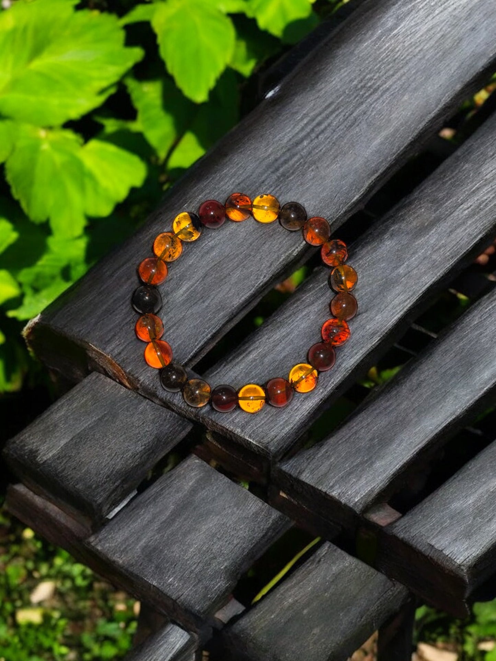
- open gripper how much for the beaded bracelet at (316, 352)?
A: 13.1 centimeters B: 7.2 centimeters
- B
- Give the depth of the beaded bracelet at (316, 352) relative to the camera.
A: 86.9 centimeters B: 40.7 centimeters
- B
